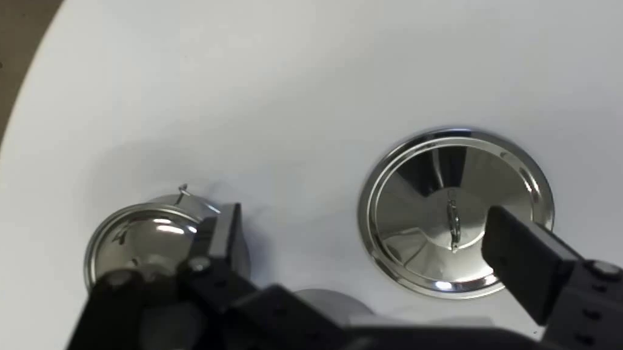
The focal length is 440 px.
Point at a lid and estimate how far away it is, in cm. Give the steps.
Location: (456, 172)
Edge pixels: (395, 280), (508, 142)
Apparent size = sqrt((508 - 395)**2 + (280 - 142)**2) = 178 px
Physical size ~ 10.0 cm
Distance = focal length * physical size / apparent size = 440 * 10.0 / 178 = 24.7 cm
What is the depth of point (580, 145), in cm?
22.6
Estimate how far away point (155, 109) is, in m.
0.28
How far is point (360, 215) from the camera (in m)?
0.26
